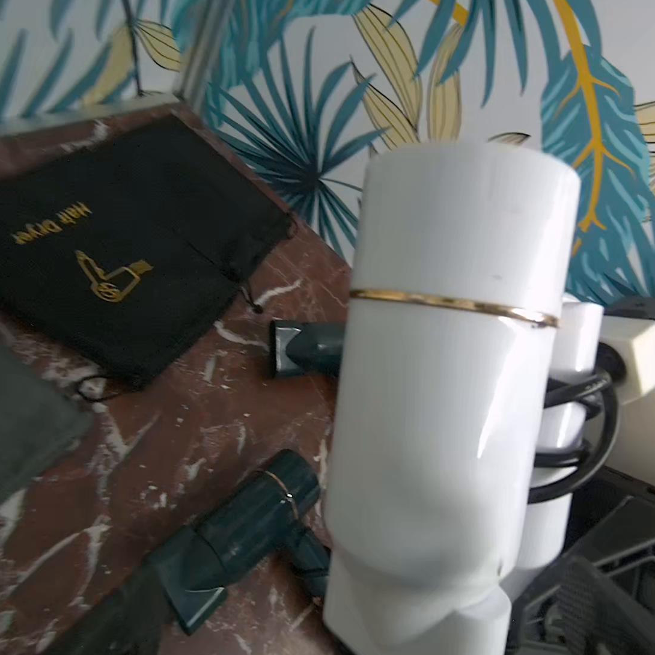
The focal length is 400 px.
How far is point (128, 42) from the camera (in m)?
0.58
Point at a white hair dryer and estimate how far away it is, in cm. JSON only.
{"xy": [447, 395], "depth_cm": 10.2}
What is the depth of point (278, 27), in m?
0.64
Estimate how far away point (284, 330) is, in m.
0.51
